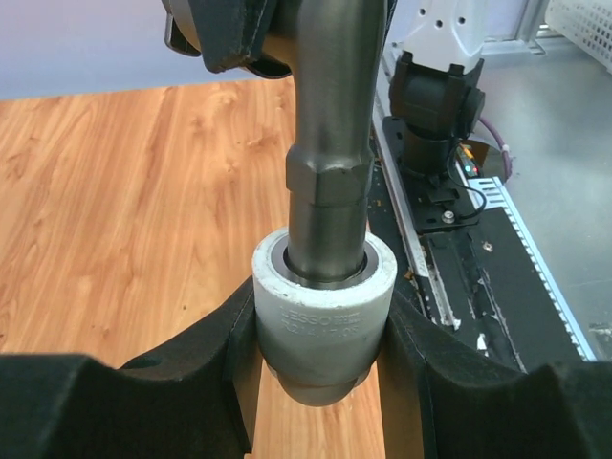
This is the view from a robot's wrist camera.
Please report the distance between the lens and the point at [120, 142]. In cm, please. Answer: That's 57 cm.
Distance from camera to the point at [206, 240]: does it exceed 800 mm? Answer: No
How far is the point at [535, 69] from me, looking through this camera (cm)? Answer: Depth: 62 cm.
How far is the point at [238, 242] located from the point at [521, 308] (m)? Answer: About 0.29 m apart.
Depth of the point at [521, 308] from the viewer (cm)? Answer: I'd say 37 cm.
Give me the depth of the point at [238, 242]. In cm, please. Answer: I'd estimate 45 cm.
